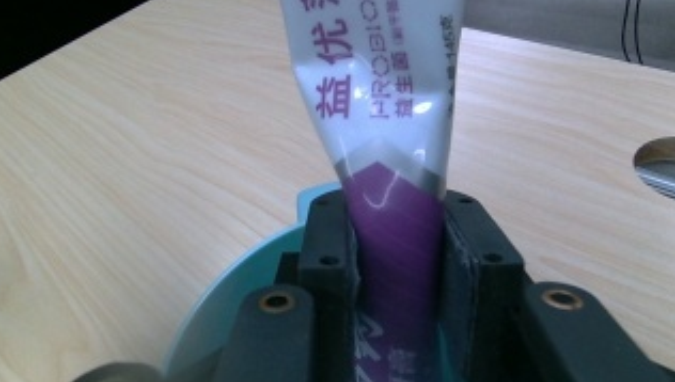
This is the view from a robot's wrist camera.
**Are the camera and the toothpaste tube seen at (383, 105) less than 180 mm apart? Return a boolean.**
True

**In this picture, how far from the camera is point (199, 54)? Answer in a sentence.**
From the viewpoint of this photo, point (199, 54) is 431 mm away.

**How far from the camera would you say point (481, 97) is? Answer in a sentence.**
The distance from the camera to point (481, 97) comes out to 310 mm.

**the depth at point (562, 1)? Answer in a sentence.**
In camera coordinates, point (562, 1) has a depth of 1348 mm.

**Next, the distance between the toothpaste tube seen at (383, 105) and point (342, 312). Answer in a sentence.**
The distance from the toothpaste tube seen at (383, 105) to point (342, 312) is 33 mm.

**Determine the distance from point (199, 54) to point (562, 1). Answer in a sentence.**
Measured point to point, point (199, 54) and point (562, 1) are 1284 mm apart.

